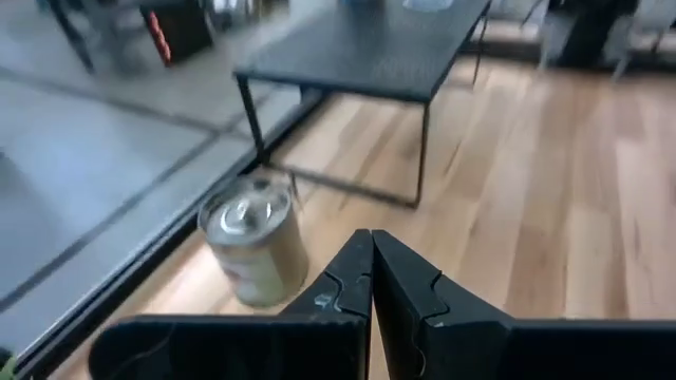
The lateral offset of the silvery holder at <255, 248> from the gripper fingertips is 7.5 cm to the left.
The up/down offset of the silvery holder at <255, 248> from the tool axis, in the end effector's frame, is 7.3 cm down.
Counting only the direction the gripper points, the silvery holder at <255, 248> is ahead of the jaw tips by 13.2 cm.
